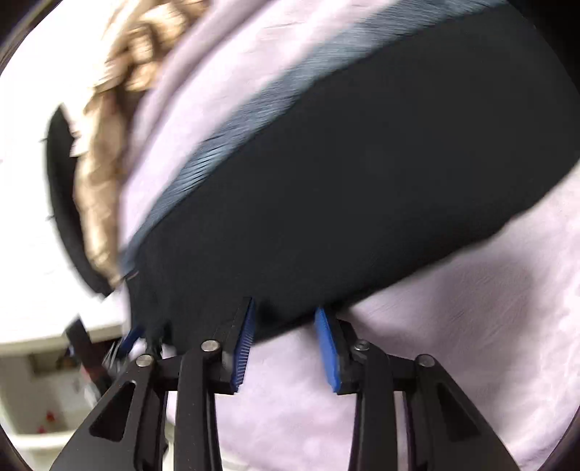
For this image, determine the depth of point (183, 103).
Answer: 21.5 cm from the camera.
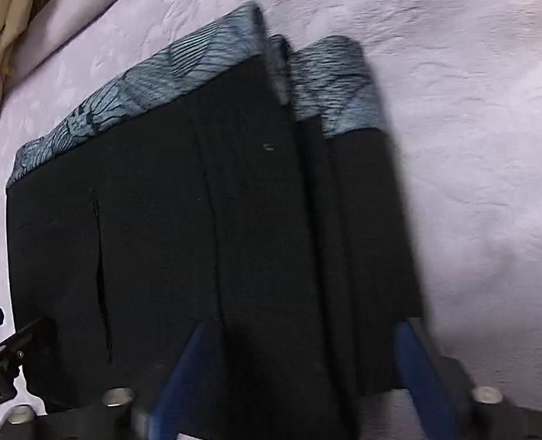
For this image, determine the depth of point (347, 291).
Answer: 12.2 cm from the camera.
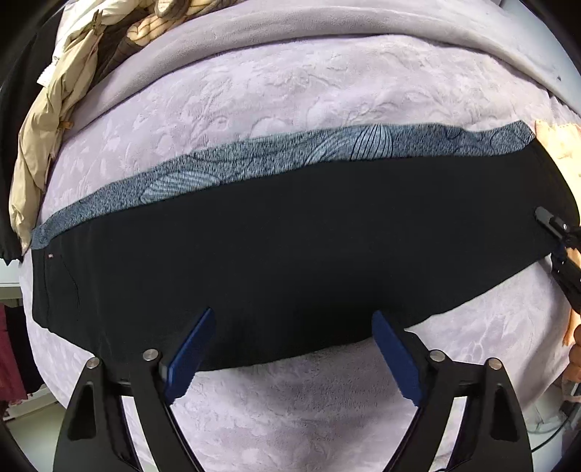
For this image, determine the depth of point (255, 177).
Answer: 16.6 cm from the camera.
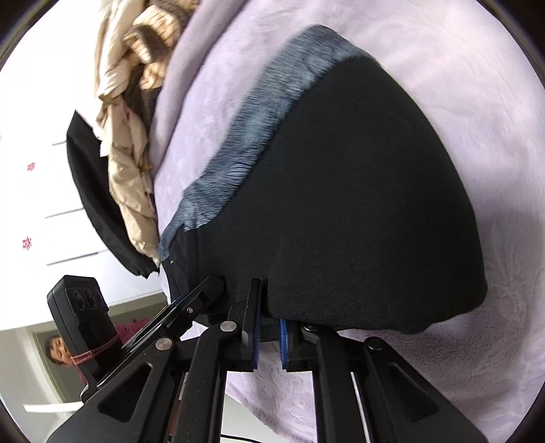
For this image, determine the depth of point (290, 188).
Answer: 10.6 cm from the camera.
